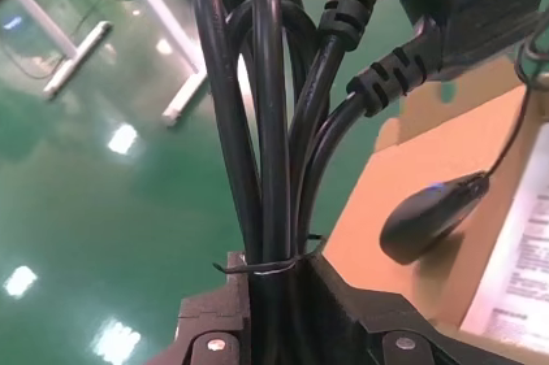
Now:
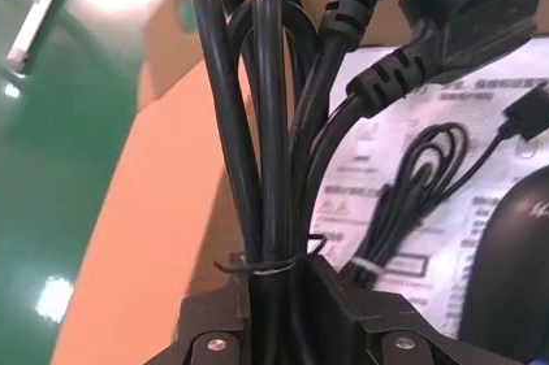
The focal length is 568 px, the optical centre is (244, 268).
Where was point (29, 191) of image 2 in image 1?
[164, 226]
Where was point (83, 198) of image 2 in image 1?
[213, 237]
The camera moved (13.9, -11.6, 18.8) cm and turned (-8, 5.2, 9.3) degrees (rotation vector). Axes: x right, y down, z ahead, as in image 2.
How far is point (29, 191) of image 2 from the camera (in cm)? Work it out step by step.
Same point in image 1: (164, 226)
Lens distortion: small
With the camera's turn undone = (164, 226) rotated by (8, -5.2, -9.3) degrees = (96, 162)
Disparity in x = 96 - 29 = 67 px
Pixels from centre = 96 - 244 = -148 px
Depth = (focal length * move right - pixels from centre * move ahead) / disparity = (568 * 13.9 - (-148) * 18.8) / 67 = (7895.2 - (-2782.4)) / 67 = 10677.6 / 67 = 159.4 cm
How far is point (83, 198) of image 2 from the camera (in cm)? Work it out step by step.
Same point in image 1: (213, 237)
Lens distortion: small
With the camera's turn undone = (213, 237) rotated by (8, -5.2, -9.3) degrees = (149, 166)
Disparity in x = 149 - 83 = 66 px
Pixels from centre = 149 - 244 = -95 px
Depth = (focal length * move right - pixels from centre * move ahead) / disparity = (568 * 13.9 - (-95) * 18.8) / 66 = (7895.2 - (-1786)) / 66 = 9681.2 / 66 = 146.7 cm
